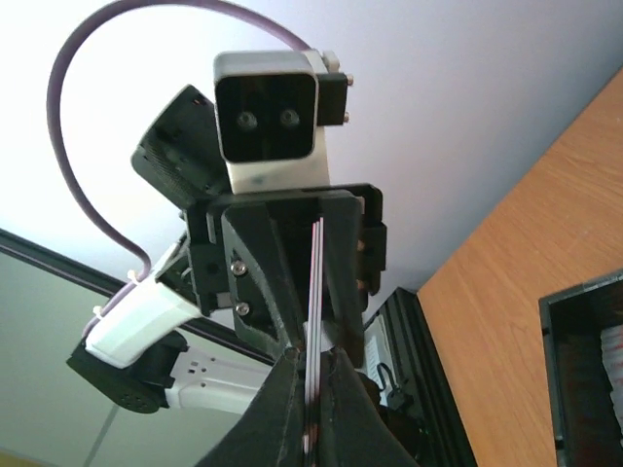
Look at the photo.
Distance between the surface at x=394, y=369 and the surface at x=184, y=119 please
54.6 cm.
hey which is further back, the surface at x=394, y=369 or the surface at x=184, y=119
The surface at x=394, y=369.
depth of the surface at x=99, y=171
65.0 cm.
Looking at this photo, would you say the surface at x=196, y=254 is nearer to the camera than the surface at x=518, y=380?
Yes.
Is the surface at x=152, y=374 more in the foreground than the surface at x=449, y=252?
Yes.
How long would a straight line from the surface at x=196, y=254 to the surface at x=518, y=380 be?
39.6 cm.
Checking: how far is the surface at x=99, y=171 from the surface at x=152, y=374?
38.4 cm.
